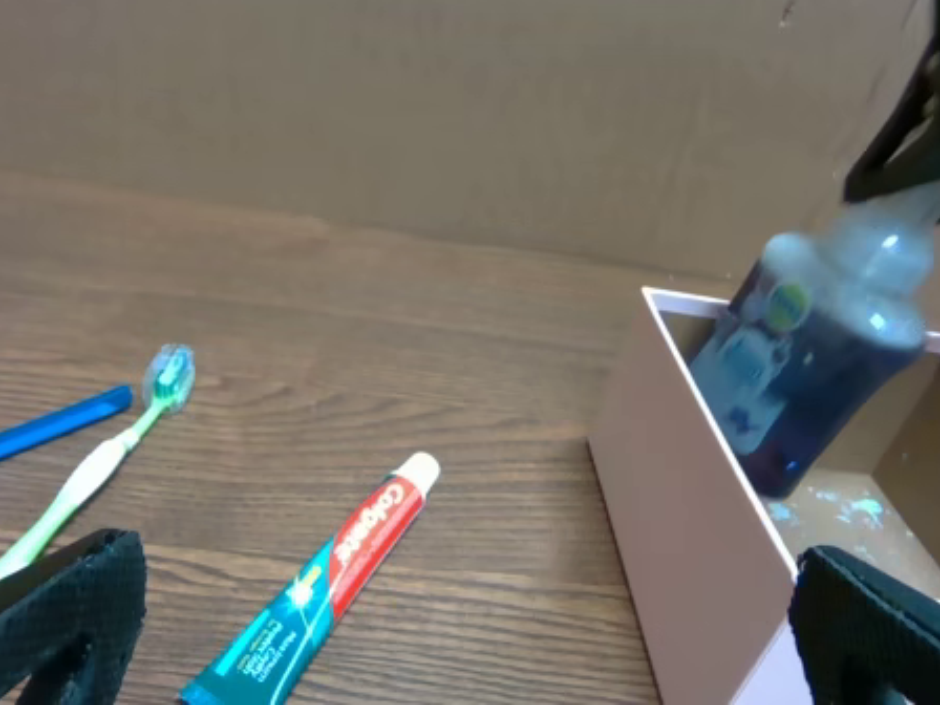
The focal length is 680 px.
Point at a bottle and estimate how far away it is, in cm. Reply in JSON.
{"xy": [821, 326], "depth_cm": 27.0}
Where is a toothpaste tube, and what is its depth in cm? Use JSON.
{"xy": [265, 661], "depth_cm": 24.0}
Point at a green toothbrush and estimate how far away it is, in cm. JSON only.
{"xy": [166, 387], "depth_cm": 34.7}
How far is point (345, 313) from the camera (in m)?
0.471
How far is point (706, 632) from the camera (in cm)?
23.7
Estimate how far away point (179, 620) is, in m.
0.258
